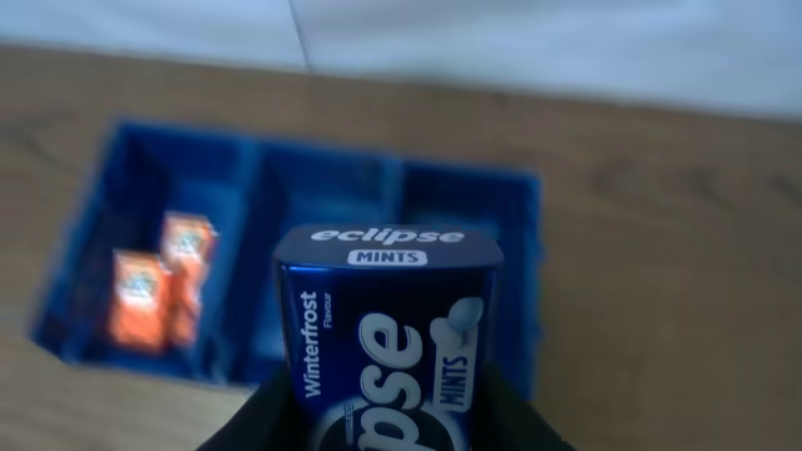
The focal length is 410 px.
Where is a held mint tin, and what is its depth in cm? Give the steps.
Pixel: (389, 326)
Edges: (285, 337), (486, 337)
Apparent size = 486 − 285 = 201 px
Actual size ≈ 3.4 cm
Distance from the camera = focal length × actual size / apparent size = 410 × 3.4 / 201 = 6.9 cm
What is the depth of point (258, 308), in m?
0.307
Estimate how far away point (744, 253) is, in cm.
35.4
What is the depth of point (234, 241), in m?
0.259
